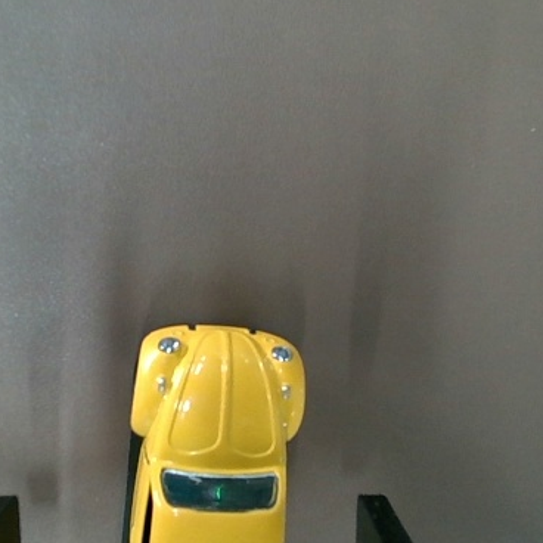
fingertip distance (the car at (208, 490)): 25 millimetres
